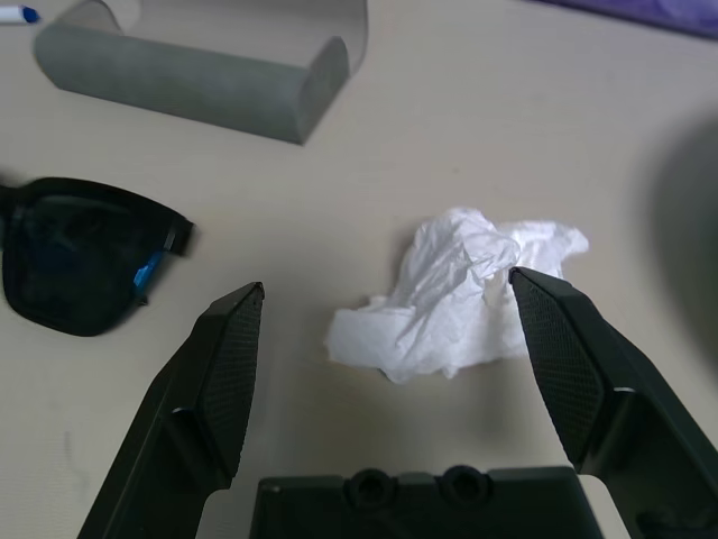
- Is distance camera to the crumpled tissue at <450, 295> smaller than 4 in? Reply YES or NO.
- NO.
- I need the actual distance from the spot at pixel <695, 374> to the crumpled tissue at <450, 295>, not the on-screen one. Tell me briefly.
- Around 3.5 in, point to point.
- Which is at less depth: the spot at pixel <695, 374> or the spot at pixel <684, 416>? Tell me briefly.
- That would be the spot at pixel <684, 416>.
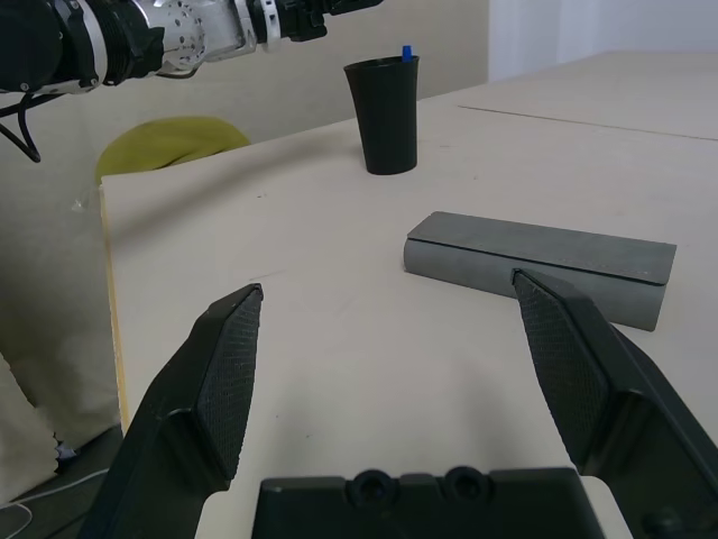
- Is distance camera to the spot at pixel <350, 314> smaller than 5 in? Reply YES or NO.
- NO.
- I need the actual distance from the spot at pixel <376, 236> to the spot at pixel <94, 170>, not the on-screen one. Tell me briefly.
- Around 30.4 in, point to point.
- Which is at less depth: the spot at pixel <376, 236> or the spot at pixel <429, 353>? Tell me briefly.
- That would be the spot at pixel <429, 353>.
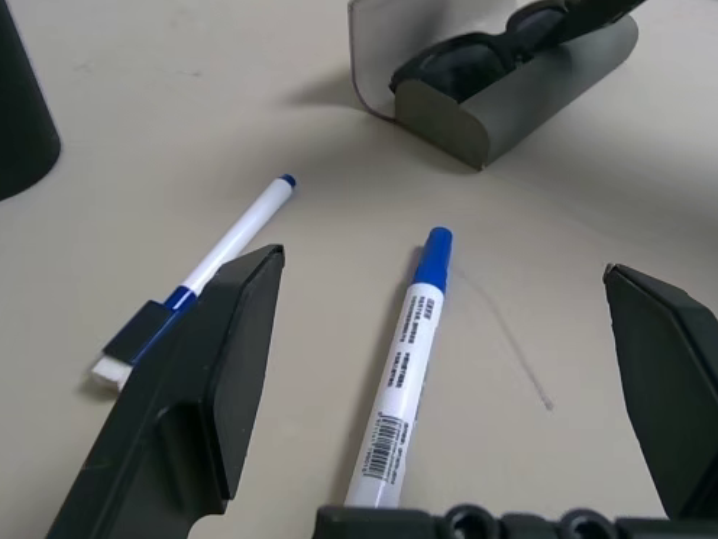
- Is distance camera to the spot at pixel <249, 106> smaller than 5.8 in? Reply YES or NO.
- NO.
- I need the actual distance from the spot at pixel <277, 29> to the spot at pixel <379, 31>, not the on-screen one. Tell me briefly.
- Around 3.9 in, point to point.
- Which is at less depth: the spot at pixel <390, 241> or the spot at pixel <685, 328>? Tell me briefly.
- That would be the spot at pixel <685, 328>.
